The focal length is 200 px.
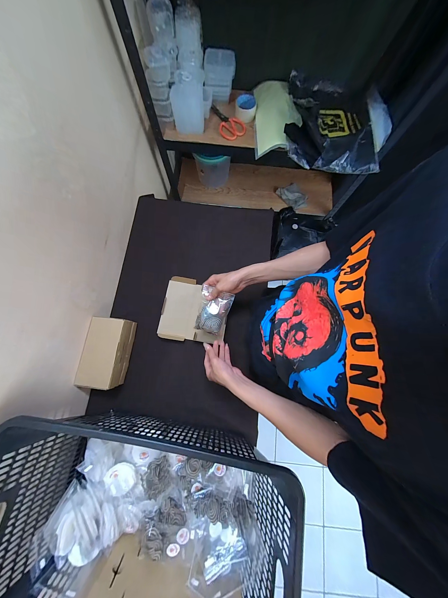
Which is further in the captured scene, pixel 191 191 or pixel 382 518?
pixel 191 191

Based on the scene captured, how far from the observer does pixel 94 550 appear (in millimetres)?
498

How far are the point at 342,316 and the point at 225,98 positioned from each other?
1019 millimetres

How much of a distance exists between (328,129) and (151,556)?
1400mm

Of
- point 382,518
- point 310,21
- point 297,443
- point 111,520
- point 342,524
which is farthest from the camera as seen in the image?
point 342,524

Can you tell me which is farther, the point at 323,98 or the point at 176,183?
the point at 176,183

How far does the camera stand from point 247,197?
1.168 meters

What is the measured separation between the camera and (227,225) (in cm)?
82.0

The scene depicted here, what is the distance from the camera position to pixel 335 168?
30.30 inches

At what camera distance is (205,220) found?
826 mm

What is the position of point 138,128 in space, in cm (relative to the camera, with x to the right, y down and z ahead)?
(-33.4, -66.1, 78.9)

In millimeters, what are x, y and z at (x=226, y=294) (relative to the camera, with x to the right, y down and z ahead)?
(9, -13, 622)

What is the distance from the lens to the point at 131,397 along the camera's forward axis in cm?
66.3

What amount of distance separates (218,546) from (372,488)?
0.465m

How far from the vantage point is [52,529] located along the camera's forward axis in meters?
0.481

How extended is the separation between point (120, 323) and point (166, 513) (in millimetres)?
496

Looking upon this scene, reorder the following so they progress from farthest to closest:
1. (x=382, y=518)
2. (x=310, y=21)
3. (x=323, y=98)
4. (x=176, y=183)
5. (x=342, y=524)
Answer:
(x=342, y=524) > (x=176, y=183) > (x=323, y=98) > (x=310, y=21) > (x=382, y=518)

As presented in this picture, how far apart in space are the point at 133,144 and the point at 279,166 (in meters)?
0.819

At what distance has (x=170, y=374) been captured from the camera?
735 millimetres

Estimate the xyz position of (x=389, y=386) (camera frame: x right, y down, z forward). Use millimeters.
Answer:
(164, 86, 200)

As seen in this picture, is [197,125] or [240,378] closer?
[240,378]

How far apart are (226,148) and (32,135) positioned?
66.5 cm

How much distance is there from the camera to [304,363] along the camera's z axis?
31.7 cm
